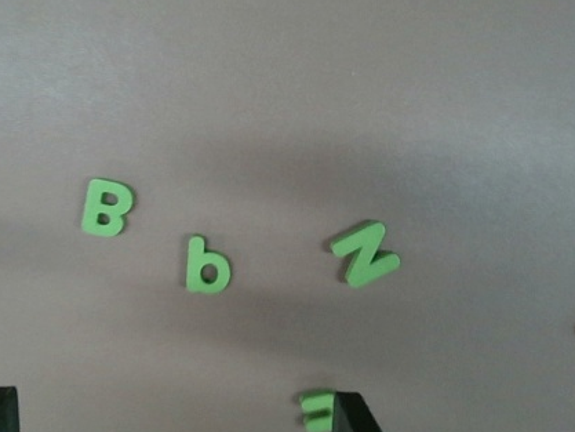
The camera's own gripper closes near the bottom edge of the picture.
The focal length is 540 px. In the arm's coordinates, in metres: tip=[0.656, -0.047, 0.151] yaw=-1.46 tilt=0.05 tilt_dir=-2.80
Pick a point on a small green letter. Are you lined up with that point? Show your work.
Small green letter: at (109, 198)
Going straight down, the gripper lands at: (188, 287)
Error right in the picture: about -0.044 m
Error up in the picture: about 0.052 m
Picture right, in the arm's axes = (cos(yaw), sin(yaw)) = (cos(-1.46), sin(-1.46)) = (0.111, -0.994)
Picture up, in the arm's axes = (-sin(yaw), cos(yaw)) = (0.994, 0.111)
Move = error right * picture right + error up * picture up = -0.044 * (0.111, -0.994) + 0.052 * (0.994, 0.111) = (0.047, 0.050) m
Goal = tip + move = (0.656, -0.047) + (0.047, 0.050) = (0.703, 0.003) m
Distance to move = sqrt(0.047^2 + 0.050^2) = 0.069 m
Lined up (within 0.02 m)? 0.069 >= 0.02, so no
